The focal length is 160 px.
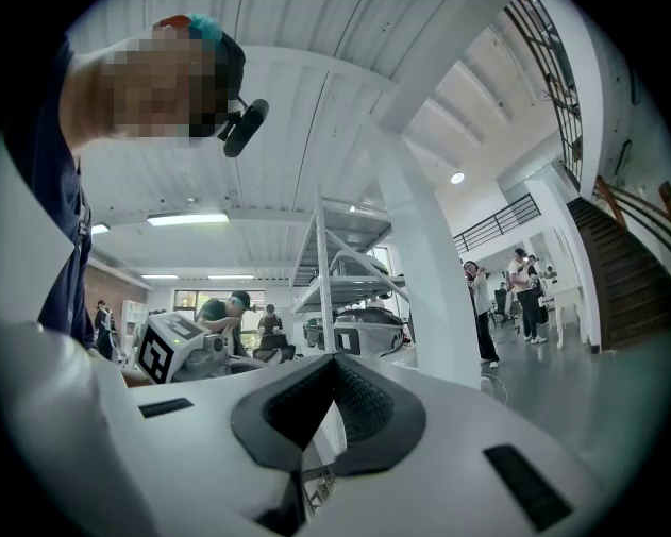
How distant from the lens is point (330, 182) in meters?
1.801

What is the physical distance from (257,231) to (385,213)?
228.6 centimetres

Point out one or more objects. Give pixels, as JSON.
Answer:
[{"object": "white ribbed metal ceiling", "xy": [316, 114]}]

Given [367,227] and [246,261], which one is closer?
[367,227]

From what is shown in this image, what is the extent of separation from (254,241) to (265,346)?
2025 mm

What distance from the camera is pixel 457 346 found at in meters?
0.529

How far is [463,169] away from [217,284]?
338.72 inches

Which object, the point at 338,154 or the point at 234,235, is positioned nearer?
the point at 338,154

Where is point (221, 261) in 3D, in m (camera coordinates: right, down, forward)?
(-2.686, -0.183, 3.323)

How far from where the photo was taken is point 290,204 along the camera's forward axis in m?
2.096

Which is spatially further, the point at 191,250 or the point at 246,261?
the point at 246,261

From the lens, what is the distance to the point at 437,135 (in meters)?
2.901

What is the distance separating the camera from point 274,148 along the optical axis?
1.285 meters

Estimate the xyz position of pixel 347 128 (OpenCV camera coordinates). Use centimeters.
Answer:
(10.4, -127.9, 118.4)

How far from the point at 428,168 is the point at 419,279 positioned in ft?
16.494

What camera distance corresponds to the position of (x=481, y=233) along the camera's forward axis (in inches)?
165.47

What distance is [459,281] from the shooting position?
651 mm

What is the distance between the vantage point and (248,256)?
337.9 cm
